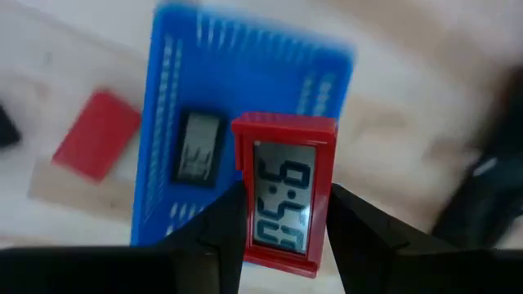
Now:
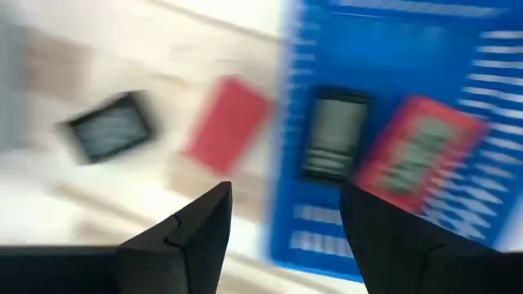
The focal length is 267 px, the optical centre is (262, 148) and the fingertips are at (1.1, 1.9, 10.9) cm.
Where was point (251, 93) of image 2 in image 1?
[123, 105]
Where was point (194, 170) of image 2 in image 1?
[65, 177]
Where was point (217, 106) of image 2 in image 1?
[90, 116]
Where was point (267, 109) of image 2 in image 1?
[139, 119]
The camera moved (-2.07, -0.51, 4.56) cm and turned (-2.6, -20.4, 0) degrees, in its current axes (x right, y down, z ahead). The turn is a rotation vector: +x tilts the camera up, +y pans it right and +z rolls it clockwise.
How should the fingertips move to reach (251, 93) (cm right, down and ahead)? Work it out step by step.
Same point in image 1: (123, 105)
Lens distortion: small
With the camera's turn undone = (123, 105) rotated by (2.6, 20.4, 0) degrees = (228, 98)
Disparity in x = 228 - 251 = -23 px
Pixels from centre = 228 - 262 = -34 px
Depth = (focal length * move right - pixels from centre * move ahead) / disparity = (267 * (-2.07) - (-34) * 4.56) / (-23) = (-552.69 - (-155.04)) / (-23) = -397.65 / (-23) = 17.3 cm
Right of the camera = (x - centre x) * depth / focal length = (251 - 262) * 17.3 / 267 = -0.7 cm
Down from the camera = (y - centre y) * depth / focal length = (93 - 148) * 17.3 / 267 = -3.6 cm
Offset = (right, down, depth) - fingertips = (-0.7, -3.6, 17.3) - (1.1, 1.9, 10.9) = (-1.8, -5.5, 6.4) cm
If I closed now, would that point be between the fingertips? no
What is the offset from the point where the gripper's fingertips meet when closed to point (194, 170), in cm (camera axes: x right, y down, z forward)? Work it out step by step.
Same point in image 1: (65, 177)
Lens distortion: small
With the camera's turn undone = (65, 177) rotated by (2.6, 20.4, 0) degrees = (186, 161)
Disparity in y = 161 - 170 = -9 px, too small to triangulate
Depth ≈ 20.2 cm
Right of the camera = (x - centre x) * depth / focal length = (194 - 262) * 20.2 / 267 = -5.1 cm
Down from the camera = (y - centre y) * depth / focal length = (170 - 148) * 20.2 / 267 = 1.7 cm
Offset = (right, down, depth) - fingertips = (-5.1, 1.7, 20.2) - (1.1, 1.9, 10.9) = (-6.2, -0.2, 9.3) cm
If I closed now, would that point be between the fingertips? no
